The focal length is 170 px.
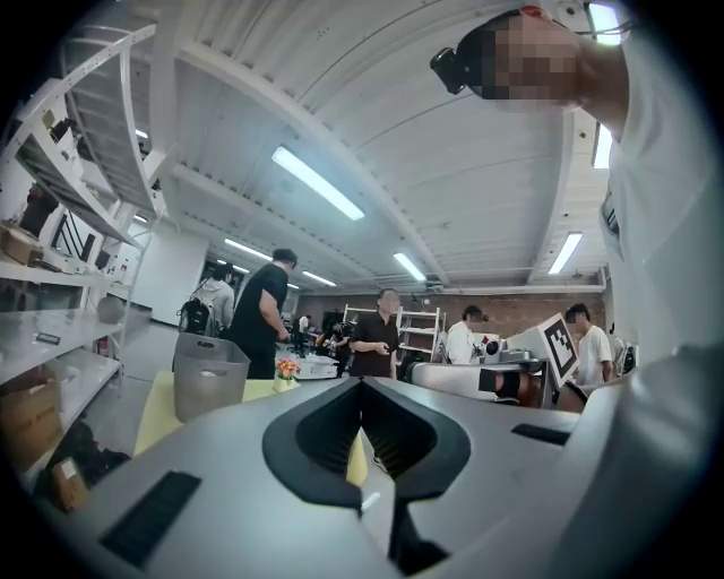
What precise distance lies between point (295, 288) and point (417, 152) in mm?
5716

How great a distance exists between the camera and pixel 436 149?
4.381ft

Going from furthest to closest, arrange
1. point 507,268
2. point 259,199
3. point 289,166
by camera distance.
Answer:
point 507,268 > point 259,199 > point 289,166

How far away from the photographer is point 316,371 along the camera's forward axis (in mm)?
3399

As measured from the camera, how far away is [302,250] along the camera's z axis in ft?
14.400

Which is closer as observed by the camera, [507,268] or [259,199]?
[259,199]

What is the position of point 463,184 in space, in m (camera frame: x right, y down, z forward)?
(1.199, -1.277, 1.639)

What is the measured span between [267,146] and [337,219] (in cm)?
159.2

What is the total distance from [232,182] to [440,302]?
17.327 ft

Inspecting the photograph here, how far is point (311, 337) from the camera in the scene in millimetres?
6234

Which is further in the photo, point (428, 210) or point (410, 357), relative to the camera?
point (410, 357)

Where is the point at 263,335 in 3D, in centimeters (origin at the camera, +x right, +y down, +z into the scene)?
(-69.8, 29.9, 111.4)

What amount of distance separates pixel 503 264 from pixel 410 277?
2.367m

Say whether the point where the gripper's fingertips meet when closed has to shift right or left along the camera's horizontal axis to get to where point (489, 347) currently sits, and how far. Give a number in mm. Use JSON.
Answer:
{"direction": "right", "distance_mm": 155}

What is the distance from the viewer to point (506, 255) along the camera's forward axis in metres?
2.636

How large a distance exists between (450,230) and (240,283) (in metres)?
6.377

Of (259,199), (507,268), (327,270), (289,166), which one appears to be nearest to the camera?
(289,166)

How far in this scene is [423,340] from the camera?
439.1 centimetres

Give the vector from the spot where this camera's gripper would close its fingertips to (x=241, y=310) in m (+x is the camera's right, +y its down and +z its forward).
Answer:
(-0.875, 0.069, 0.991)

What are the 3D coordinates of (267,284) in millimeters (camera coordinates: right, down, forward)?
(-654, -65, 1118)

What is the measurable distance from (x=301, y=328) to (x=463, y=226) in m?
5.586

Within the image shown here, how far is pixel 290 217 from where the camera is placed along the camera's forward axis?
2.996 m

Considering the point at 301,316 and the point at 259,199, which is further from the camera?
the point at 301,316

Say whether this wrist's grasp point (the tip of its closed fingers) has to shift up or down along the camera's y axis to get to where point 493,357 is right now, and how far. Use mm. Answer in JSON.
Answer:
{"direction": "down", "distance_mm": 25}

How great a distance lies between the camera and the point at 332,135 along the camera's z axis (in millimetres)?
1341

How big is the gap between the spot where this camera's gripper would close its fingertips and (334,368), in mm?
4040

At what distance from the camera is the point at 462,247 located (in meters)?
2.827
